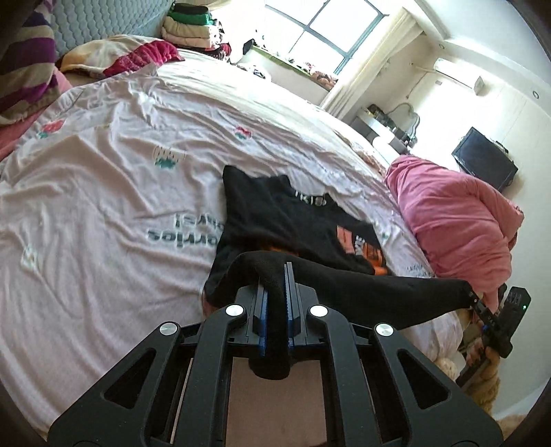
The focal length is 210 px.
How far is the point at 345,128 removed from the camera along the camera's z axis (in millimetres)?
1663

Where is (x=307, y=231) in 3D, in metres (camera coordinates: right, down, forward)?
(0.057, 0.020, 0.372)

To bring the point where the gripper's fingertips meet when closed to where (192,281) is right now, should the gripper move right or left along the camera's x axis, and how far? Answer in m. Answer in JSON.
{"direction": "left", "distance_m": 0.090}

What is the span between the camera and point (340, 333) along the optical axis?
6.4 cm

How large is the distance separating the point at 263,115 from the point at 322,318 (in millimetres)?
807

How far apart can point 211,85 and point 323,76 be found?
243.5 centimetres

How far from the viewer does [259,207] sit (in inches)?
13.37

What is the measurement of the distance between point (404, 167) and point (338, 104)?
7.359 ft

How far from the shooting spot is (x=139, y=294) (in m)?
0.170

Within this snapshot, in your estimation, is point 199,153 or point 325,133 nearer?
point 199,153

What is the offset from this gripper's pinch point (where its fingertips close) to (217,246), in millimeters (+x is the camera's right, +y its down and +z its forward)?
(-72, -2, 129)

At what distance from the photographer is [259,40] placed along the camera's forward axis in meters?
2.054

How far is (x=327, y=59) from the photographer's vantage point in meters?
2.710

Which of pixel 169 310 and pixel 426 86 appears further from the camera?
pixel 426 86

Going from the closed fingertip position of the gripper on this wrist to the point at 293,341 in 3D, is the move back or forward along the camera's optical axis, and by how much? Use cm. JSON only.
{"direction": "back", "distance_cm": 6.4}

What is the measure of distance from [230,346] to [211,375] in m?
0.018

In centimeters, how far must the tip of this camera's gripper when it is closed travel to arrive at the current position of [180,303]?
12.4

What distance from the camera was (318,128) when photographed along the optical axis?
1.061m

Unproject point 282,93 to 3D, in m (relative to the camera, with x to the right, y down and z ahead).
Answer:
(0.055, -0.915, 1.341)

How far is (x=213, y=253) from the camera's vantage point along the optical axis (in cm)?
25.1

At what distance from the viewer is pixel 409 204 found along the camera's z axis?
2.528 feet

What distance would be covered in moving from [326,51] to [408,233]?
11.167 ft

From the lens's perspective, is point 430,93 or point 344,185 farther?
point 430,93

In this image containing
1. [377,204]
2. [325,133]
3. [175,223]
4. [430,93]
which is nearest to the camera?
[175,223]

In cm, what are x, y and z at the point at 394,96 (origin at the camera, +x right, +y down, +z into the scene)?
(193.2, -200.0, 262.0)

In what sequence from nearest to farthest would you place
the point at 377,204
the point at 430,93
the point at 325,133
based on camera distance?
1. the point at 377,204
2. the point at 325,133
3. the point at 430,93

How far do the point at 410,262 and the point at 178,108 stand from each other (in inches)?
31.74
